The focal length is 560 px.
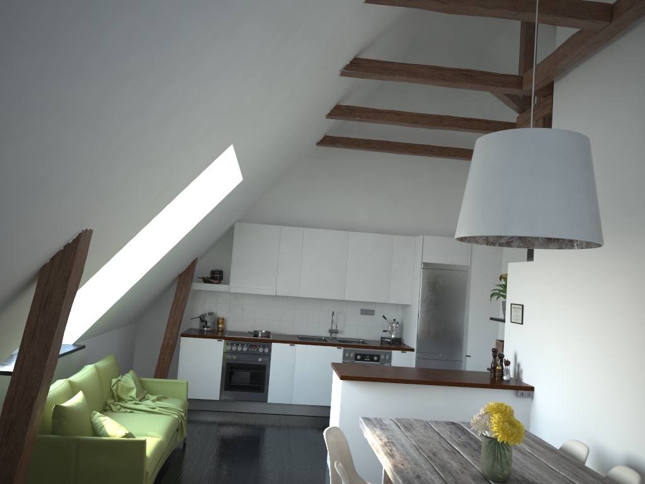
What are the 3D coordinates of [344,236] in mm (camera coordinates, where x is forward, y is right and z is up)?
(7365, 287, 79)

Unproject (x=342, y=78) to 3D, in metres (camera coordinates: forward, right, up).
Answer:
(5.19, 0.18, 1.52)

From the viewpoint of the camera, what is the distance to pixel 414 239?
7447 millimetres

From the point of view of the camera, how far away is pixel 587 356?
13.2 ft

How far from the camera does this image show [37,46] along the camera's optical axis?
1.43 m

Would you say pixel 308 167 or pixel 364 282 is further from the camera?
pixel 308 167

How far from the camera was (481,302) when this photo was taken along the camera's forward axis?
7.19 meters

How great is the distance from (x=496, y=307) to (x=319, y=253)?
239 centimetres

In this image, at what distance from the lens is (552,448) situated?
338 centimetres

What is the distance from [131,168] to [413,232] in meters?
5.70

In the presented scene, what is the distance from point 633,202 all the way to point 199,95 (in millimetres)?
2839

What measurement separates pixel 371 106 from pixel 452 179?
1566mm

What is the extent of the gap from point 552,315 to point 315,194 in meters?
4.02

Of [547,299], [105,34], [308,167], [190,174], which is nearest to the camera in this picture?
[105,34]

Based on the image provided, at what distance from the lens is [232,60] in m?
2.59

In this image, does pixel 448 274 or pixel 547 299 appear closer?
pixel 547 299

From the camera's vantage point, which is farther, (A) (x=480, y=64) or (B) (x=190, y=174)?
(A) (x=480, y=64)

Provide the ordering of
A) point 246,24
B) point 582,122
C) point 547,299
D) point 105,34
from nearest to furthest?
1. point 105,34
2. point 246,24
3. point 582,122
4. point 547,299

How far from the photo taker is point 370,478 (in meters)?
4.67

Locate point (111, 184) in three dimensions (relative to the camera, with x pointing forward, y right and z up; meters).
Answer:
(2.63, -0.99, 0.27)

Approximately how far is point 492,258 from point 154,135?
558 cm

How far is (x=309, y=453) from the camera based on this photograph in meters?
5.46

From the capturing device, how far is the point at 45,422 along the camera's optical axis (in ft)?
11.7
